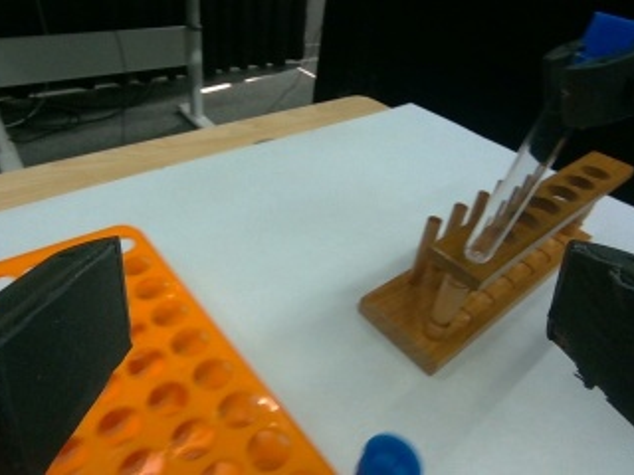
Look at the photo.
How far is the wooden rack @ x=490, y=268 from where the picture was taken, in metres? 0.235 metres
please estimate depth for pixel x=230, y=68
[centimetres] 240.0 centimetres
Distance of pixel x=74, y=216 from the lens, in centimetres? 34.9 centimetres
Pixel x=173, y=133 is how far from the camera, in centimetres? 179.5 centimetres
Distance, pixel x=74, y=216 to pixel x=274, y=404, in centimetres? 25.7 centimetres
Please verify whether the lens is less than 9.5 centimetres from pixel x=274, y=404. No
